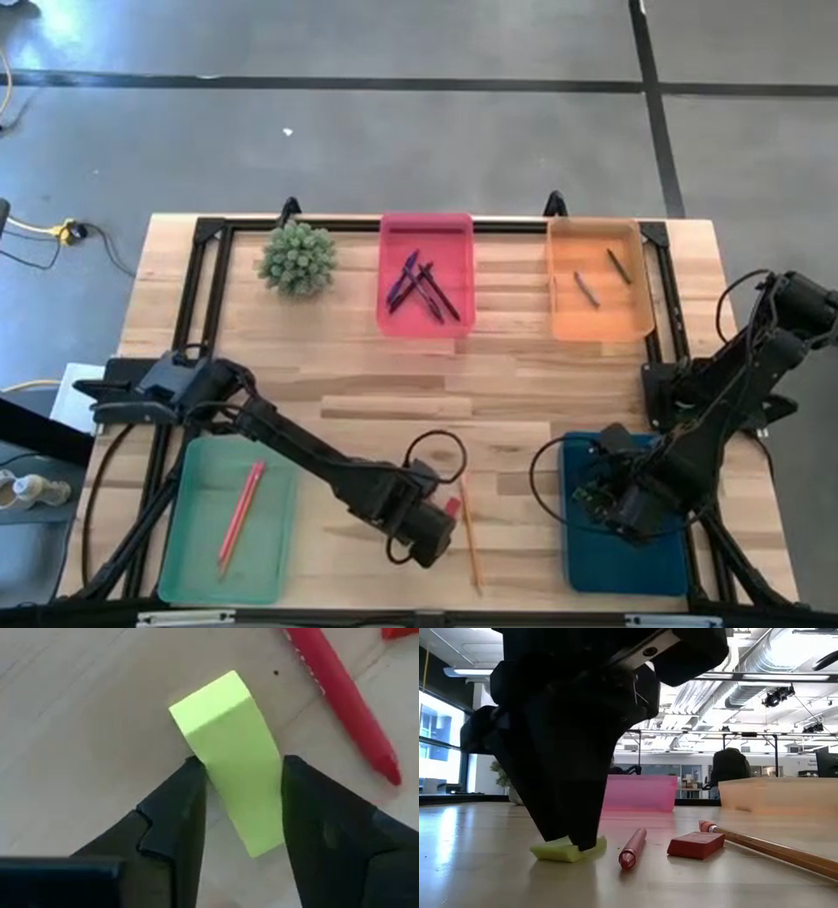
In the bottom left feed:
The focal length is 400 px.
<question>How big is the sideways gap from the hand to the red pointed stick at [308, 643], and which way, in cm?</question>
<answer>1.2 cm to the right</answer>
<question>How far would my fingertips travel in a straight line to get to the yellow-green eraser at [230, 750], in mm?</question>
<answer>~23 mm</answer>
